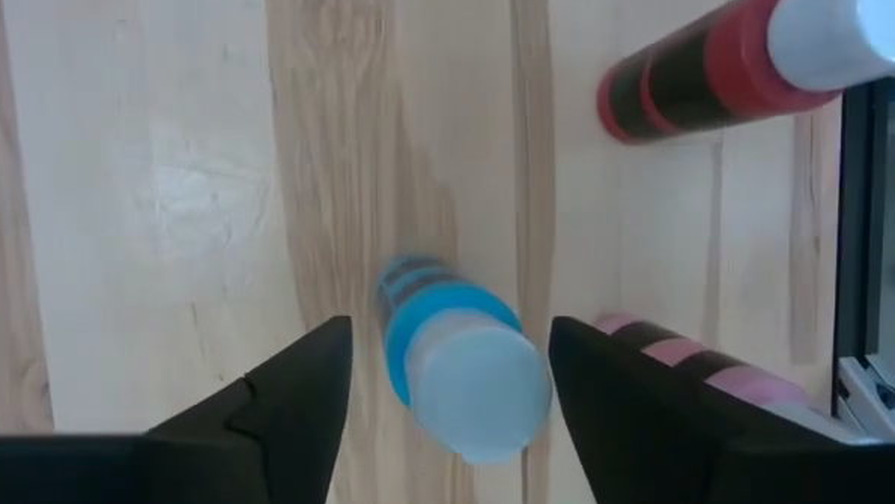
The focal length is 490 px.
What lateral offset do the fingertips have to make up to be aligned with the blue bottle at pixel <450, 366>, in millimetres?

Left: 4 mm.

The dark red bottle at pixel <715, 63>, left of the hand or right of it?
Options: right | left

right

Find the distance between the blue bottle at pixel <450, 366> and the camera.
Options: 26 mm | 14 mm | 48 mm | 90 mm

90 mm

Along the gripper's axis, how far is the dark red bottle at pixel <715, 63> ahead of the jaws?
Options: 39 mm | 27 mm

39 mm

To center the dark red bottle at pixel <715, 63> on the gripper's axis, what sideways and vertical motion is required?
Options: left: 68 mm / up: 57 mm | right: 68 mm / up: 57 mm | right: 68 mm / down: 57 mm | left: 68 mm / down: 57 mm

right: 68 mm / up: 57 mm

